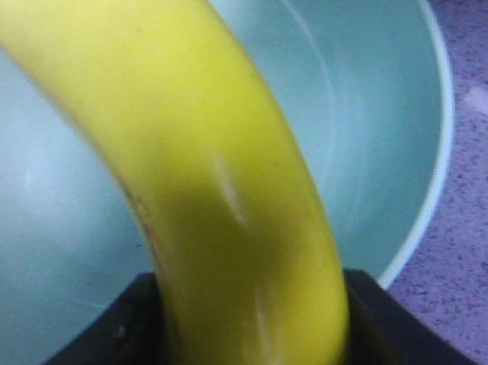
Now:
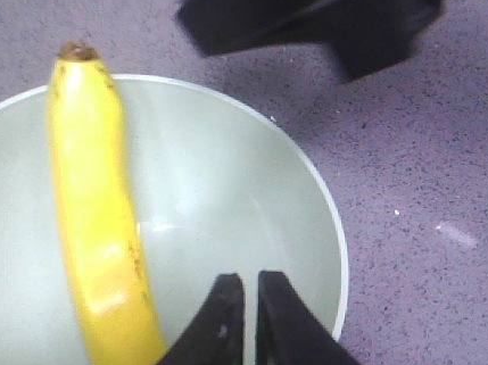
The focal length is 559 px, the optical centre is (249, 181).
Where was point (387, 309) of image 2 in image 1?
[461, 178]
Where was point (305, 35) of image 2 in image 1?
moved
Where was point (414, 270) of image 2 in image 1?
out of view
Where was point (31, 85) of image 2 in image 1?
out of view
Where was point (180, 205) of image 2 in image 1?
hidden
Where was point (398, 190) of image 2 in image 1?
[482, 32]
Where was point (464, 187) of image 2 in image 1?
out of view
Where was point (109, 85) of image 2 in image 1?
out of view
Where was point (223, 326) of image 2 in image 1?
on the gripper
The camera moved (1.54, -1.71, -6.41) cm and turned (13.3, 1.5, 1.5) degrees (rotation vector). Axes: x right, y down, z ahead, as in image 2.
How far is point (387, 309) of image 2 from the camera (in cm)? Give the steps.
In image 1: (461, 178)
Lens distortion: small
With the camera's turn undone = (461, 178) rotated by (-13.3, -1.5, -1.5) degrees = (451, 304)
Parallax in x = 451 - 387 = 64 px
Pixels from centre = 451 - 249 = 202 px
Depth = (focal length * move right - pixels from centre * move ahead) / parallax = (559 * 1.54 - 202 * (-6.41)) / 64 = (860.86 - (-1294.82)) / 64 = 2155.68 / 64 = 33.7 cm
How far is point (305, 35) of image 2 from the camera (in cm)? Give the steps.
In image 1: it moved, so can't triangulate
Depth by eye ≈ 19.4 cm
